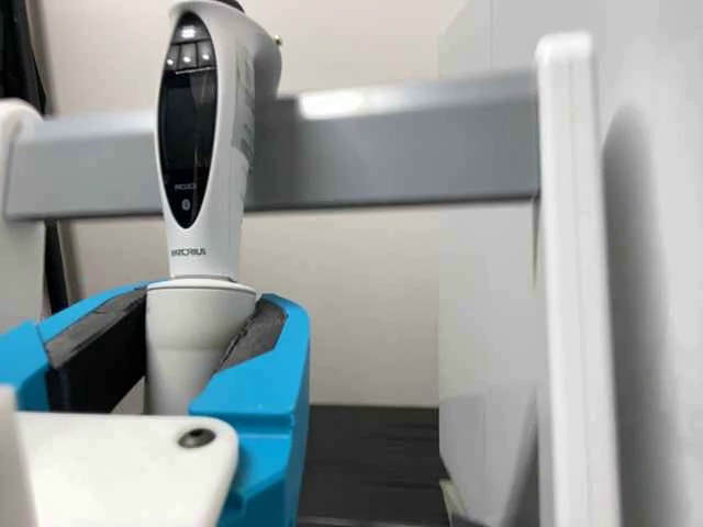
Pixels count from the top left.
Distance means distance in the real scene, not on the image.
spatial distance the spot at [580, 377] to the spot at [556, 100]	0.098 metres
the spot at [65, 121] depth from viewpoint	0.236 metres
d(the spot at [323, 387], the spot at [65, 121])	0.661 metres
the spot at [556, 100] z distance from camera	0.174 metres
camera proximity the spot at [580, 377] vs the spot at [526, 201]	the spot at [580, 377]
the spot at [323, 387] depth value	0.827 metres
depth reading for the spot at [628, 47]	0.193 metres
